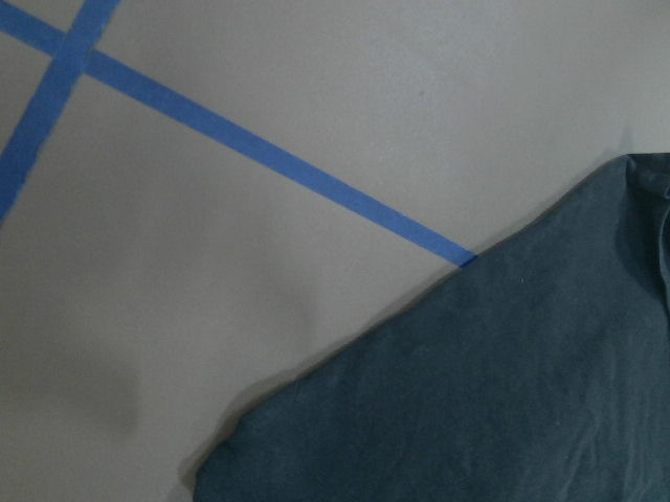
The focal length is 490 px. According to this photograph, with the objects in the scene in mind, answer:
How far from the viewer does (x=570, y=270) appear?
0.263 m

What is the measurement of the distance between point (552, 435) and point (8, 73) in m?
0.284

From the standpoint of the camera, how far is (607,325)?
0.276m

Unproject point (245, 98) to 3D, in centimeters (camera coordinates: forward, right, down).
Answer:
(19.6, -3.6, -6.2)

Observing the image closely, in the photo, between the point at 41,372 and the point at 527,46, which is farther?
the point at 527,46

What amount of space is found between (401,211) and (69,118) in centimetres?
13.9

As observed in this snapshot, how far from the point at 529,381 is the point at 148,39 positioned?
23.0cm

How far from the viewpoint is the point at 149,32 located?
0.180 metres

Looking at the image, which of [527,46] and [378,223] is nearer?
[378,223]

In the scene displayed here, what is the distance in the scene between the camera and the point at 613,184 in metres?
0.284

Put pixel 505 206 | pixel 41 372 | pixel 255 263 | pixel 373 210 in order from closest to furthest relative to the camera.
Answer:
pixel 41 372 → pixel 255 263 → pixel 373 210 → pixel 505 206

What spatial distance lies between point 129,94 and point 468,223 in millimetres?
162

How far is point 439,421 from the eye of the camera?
22.1 centimetres

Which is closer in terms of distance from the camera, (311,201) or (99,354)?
(99,354)

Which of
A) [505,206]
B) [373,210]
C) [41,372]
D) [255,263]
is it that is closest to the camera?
[41,372]

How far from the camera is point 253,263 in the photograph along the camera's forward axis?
0.639 feet

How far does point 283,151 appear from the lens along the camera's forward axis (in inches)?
7.95

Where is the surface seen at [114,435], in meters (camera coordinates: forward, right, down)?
(0.170, -0.077, 0.064)

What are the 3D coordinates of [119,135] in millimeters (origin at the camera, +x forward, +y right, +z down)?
(174, -77, -42)

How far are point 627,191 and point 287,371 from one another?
0.758 feet

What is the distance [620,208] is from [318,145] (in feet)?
0.630

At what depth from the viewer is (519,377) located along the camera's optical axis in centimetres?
24.3

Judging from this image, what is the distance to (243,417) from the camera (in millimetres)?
188
